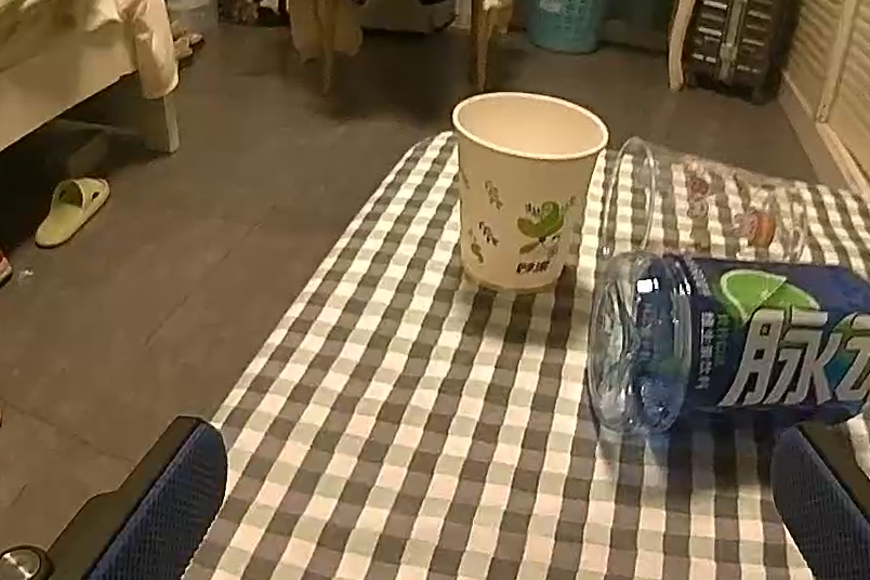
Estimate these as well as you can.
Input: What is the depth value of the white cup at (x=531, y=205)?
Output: 29.2 cm
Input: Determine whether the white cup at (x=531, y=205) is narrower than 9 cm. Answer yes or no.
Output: yes
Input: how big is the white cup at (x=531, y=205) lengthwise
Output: 9.7 cm
